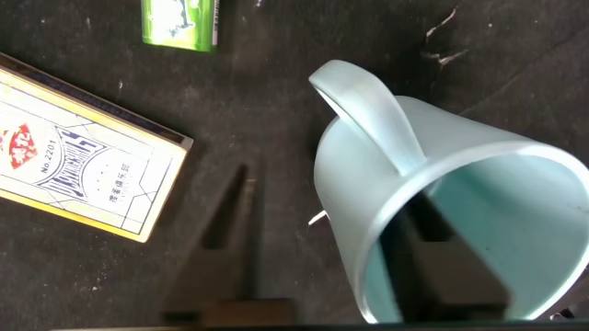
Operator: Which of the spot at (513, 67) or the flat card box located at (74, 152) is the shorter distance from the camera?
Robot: flat card box located at (74, 152)
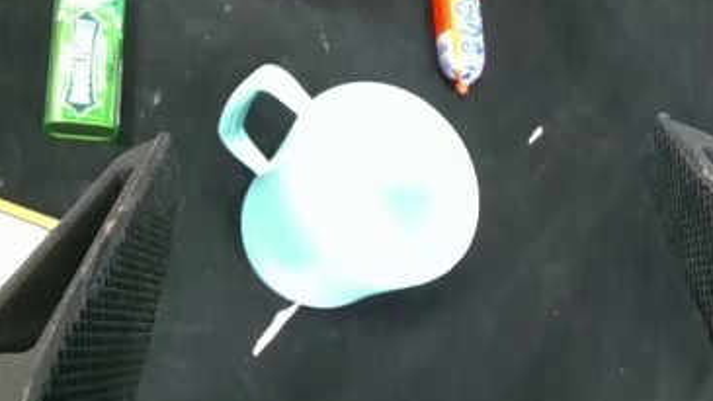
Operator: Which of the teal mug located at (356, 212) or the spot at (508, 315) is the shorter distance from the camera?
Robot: teal mug located at (356, 212)
